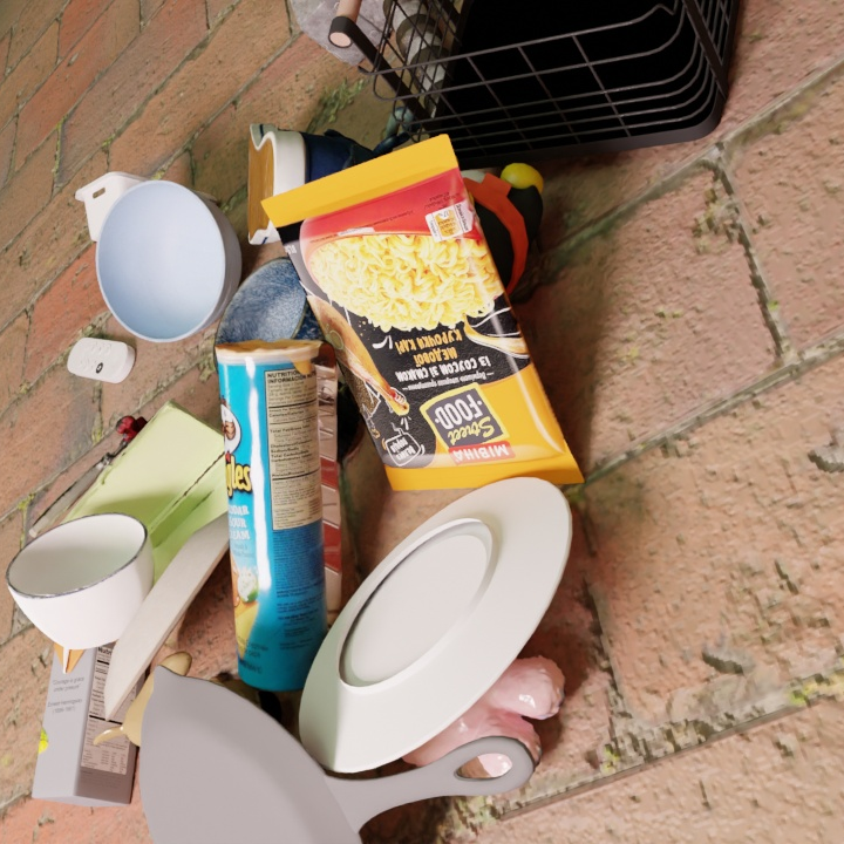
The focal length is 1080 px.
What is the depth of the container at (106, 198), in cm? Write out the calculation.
Edge pixels: (144, 177), (89, 239)
Actual size ≈ 8.4 cm
Apparent size = √((144 - 89)² + (239 - 177)²) = 83 px
Depth = focal length × actual size / apparent size = 1080 × 8.4 / 83 = 109.3 cm
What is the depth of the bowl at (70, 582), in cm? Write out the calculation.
Edge pixels: (5, 578), (153, 578)
Actual size ≈ 11.8 cm
Apparent size = 153 - 5 = 148 px
Depth = focal length × actual size / apparent size = 1080 × 11.8 / 148 = 86.1 cm
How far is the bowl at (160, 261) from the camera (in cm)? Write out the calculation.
Edge pixels: (168, 181), (168, 343)
Actual size ≈ 15.4 cm
Apparent size = 343 - 181 = 162 px
Depth = focal length × actual size / apparent size = 1080 × 15.4 / 162 = 102.7 cm
